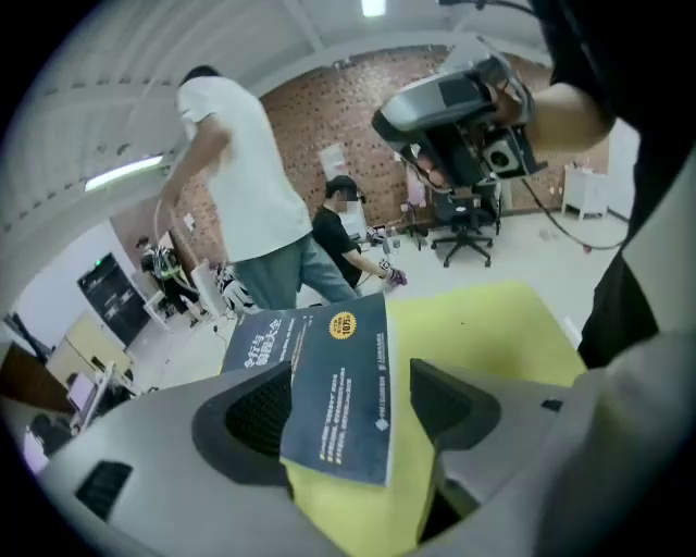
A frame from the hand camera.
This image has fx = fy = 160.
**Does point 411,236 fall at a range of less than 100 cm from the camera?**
no

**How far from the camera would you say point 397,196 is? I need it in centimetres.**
around 203.6 cm

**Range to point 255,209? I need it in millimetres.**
around 488 mm

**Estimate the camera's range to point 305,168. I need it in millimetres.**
around 1922 mm

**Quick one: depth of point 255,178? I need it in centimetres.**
around 46.6 cm

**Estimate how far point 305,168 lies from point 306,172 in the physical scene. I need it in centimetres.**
around 6.1 cm

